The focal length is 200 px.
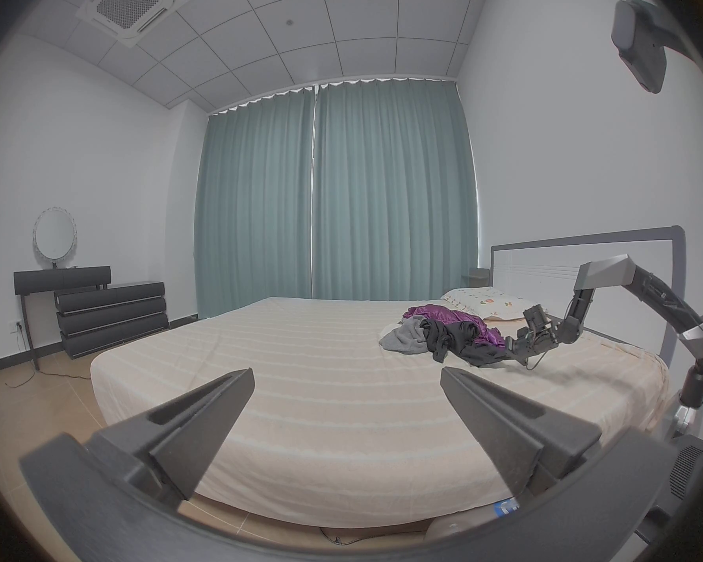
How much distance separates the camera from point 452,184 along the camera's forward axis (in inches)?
71.15

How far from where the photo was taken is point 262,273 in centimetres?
213.3

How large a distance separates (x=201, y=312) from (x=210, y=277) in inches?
20.46

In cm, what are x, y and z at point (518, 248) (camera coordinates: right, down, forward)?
(116.4, -21.9, 116.5)

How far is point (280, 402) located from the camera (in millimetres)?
424

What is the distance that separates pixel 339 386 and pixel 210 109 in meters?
3.573

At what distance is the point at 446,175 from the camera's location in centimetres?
180.4

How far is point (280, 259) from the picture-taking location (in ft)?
6.846

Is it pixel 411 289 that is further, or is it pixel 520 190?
pixel 411 289

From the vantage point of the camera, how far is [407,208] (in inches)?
74.01

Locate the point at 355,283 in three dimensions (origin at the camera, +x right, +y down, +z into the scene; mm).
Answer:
(35, 29, 2014)

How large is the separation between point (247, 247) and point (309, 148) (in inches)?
50.92

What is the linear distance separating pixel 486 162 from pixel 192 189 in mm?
3345

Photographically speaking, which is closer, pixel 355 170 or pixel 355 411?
pixel 355 411

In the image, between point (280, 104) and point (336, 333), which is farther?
point (280, 104)

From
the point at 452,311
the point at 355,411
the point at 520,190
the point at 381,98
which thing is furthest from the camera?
the point at 381,98

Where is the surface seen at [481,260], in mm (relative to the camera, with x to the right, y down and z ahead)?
(1265, -193, 1780)

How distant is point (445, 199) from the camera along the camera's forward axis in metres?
1.836

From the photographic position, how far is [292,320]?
1089mm

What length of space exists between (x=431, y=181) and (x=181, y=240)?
2923 millimetres

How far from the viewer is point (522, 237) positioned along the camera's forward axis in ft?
3.736

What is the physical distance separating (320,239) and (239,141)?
5.594 feet

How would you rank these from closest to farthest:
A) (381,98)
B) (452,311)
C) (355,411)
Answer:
(355,411), (452,311), (381,98)
